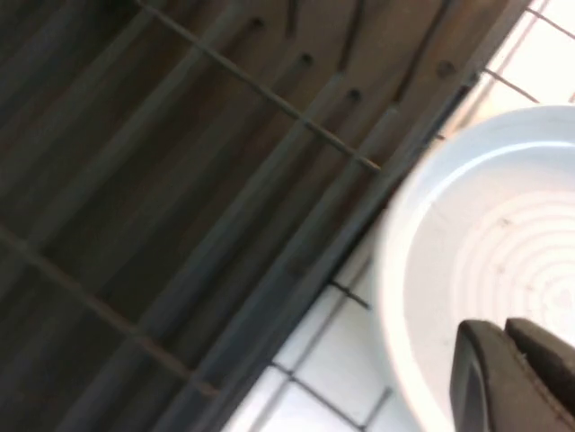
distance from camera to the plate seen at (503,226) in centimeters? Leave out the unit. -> 29.1
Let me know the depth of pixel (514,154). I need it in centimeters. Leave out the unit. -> 30.0
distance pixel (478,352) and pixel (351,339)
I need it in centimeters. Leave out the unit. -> 17.3
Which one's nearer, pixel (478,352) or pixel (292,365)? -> pixel (478,352)
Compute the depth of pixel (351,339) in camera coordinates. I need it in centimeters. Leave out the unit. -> 26.8
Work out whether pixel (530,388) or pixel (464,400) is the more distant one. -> pixel (464,400)
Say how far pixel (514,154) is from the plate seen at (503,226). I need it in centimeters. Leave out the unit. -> 4.1
